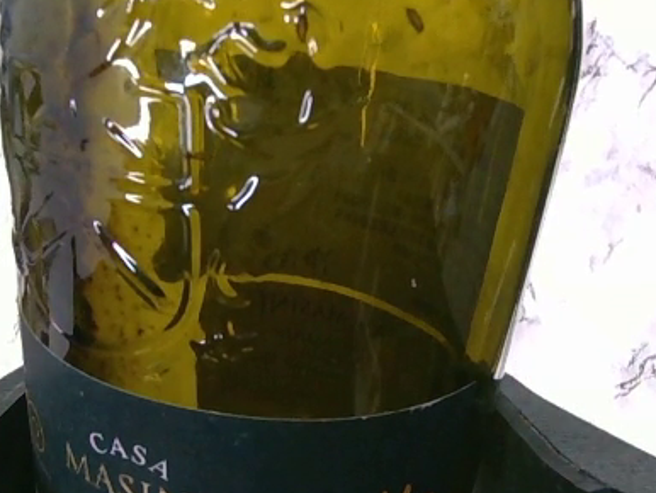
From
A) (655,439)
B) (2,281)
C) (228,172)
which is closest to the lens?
(228,172)

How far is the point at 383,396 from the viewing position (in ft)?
0.24

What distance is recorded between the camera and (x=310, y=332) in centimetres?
7.0

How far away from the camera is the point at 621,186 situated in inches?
9.94

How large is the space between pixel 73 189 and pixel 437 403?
48mm

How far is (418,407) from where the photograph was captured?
0.08 meters

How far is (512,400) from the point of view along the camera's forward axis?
0.11 meters

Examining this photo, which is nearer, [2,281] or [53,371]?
[53,371]

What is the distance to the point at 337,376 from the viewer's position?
0.07m

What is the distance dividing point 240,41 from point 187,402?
38 millimetres

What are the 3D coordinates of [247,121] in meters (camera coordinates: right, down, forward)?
(-0.008, -0.012, 0.066)

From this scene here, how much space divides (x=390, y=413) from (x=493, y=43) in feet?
0.14

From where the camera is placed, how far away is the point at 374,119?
0.07 meters

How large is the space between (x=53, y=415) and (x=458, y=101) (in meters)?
0.06

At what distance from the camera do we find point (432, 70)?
0.228ft

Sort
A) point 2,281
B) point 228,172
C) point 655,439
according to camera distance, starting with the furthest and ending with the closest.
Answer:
point 2,281, point 655,439, point 228,172

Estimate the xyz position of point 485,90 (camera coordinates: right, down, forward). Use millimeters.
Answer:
(17, -17, 73)

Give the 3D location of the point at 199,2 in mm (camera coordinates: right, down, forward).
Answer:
(-13, -24, 66)

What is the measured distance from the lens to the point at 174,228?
6.8cm

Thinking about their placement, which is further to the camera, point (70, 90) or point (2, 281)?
point (2, 281)

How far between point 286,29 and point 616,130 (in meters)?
0.22

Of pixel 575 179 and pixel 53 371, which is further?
pixel 575 179
